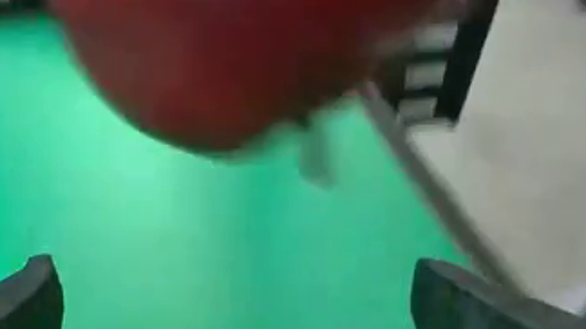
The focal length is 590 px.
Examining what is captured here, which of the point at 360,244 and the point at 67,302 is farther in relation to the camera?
the point at 360,244

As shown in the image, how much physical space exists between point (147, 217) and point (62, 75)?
0.170m

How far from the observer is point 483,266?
30.4cm

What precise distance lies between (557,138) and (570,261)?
0.479 m

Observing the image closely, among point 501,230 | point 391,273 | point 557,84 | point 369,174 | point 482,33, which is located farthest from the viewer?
point 557,84

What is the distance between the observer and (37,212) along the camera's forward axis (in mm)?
304

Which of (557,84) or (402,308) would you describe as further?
(557,84)

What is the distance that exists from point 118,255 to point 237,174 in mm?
88

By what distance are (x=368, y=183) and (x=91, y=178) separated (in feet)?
0.524

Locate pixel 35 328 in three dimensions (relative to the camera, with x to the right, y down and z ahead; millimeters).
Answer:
(-40, 25, 84)

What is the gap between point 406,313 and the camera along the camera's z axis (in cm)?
27.6

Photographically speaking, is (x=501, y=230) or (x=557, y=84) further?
(x=557, y=84)

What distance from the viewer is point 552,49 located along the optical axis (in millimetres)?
2192

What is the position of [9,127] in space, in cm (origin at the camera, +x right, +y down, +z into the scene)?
(-18.6, -2.5, 36.2)

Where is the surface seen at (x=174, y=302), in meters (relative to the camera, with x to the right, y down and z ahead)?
(-0.056, 0.065, 0.267)

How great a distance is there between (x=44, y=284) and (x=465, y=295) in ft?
0.214

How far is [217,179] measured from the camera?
33.7cm

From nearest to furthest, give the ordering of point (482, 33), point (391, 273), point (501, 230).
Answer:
point (391, 273), point (482, 33), point (501, 230)

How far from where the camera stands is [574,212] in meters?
1.562

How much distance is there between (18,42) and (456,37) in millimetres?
423

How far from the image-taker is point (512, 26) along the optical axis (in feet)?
7.609

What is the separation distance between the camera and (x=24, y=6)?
47.8cm

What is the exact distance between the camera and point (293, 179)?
343 mm
